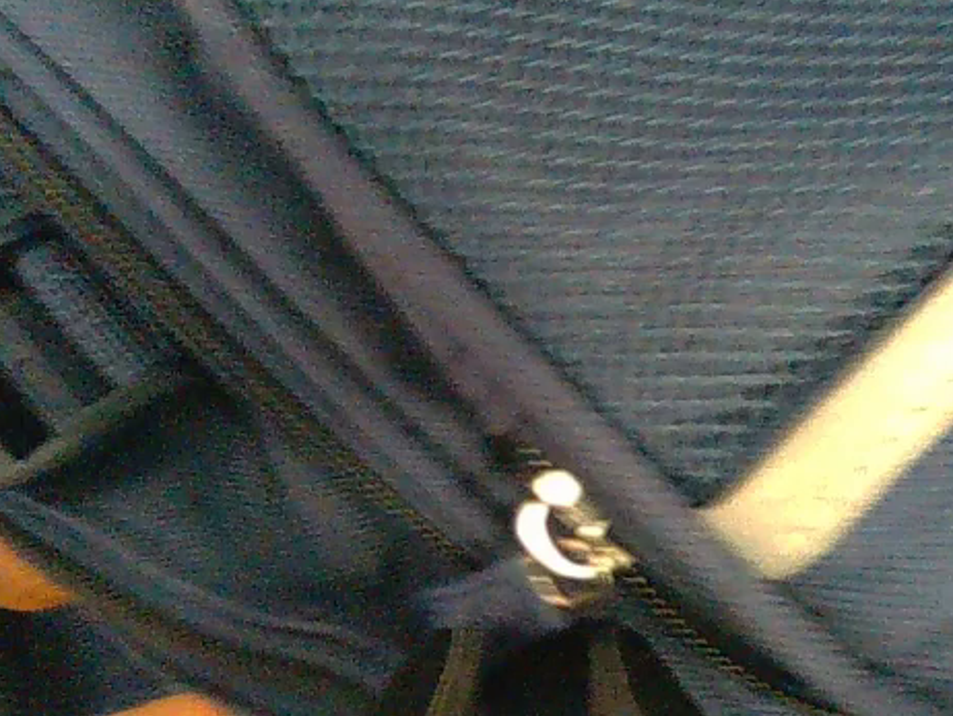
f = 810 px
what in-plane offset gets the end effector aligned with the bag @ (630, 322) in the wrist cam view
Answer in centimeters.
Approximately 0.8 centimeters right and 4.5 centimeters up.

Looking at this photo, what's the depth of the bag @ (630, 322) (centimeters)?
Looks like 7.5 centimeters.

